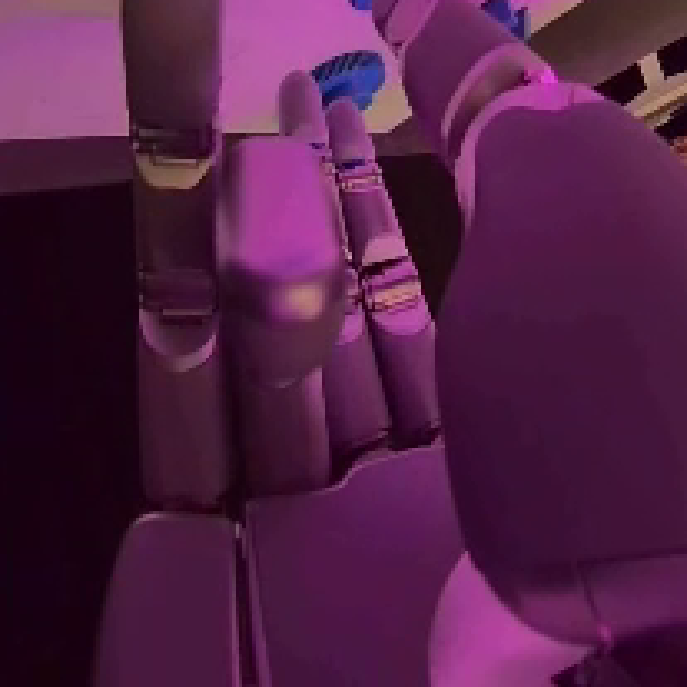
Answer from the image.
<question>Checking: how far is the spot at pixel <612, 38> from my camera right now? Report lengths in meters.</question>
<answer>Roughly 0.387 meters from the viewpoint.</answer>
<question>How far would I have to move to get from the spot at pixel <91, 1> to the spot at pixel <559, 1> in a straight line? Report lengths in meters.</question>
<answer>Close to 0.307 meters.</answer>
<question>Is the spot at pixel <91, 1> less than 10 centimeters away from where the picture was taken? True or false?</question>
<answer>False</answer>
